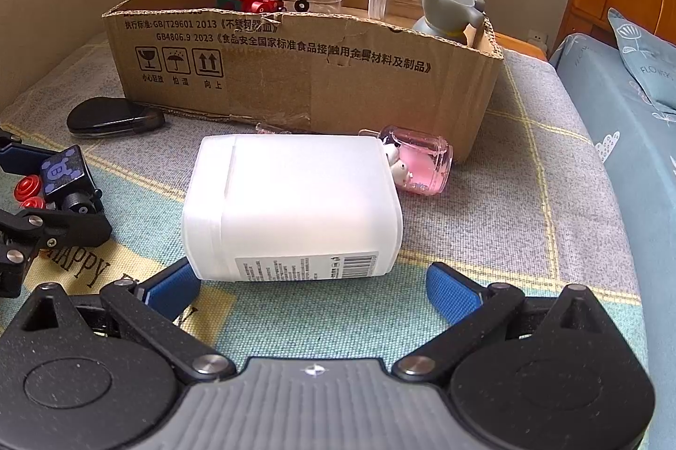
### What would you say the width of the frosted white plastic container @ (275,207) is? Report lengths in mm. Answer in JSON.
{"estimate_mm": 58}

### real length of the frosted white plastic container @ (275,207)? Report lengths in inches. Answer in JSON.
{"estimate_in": 3}

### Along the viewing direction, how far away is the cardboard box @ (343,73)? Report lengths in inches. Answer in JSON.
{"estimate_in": 7}

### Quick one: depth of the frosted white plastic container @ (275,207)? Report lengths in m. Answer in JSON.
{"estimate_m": 0.13}

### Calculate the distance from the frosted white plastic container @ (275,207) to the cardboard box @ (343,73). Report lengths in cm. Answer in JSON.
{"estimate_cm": 9}

